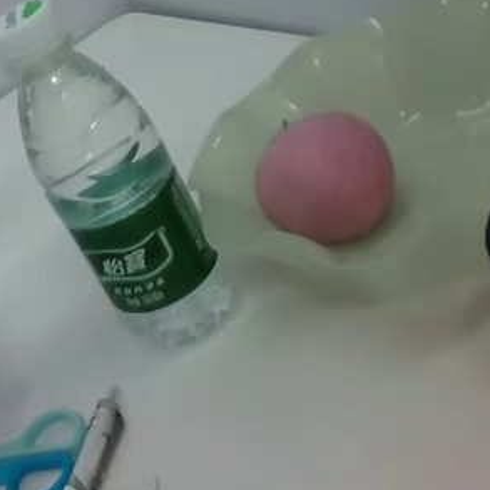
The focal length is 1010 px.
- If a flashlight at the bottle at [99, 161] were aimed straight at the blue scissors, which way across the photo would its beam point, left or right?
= left
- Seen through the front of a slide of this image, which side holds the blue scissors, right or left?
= left
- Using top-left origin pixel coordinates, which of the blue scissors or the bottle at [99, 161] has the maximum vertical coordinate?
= the blue scissors
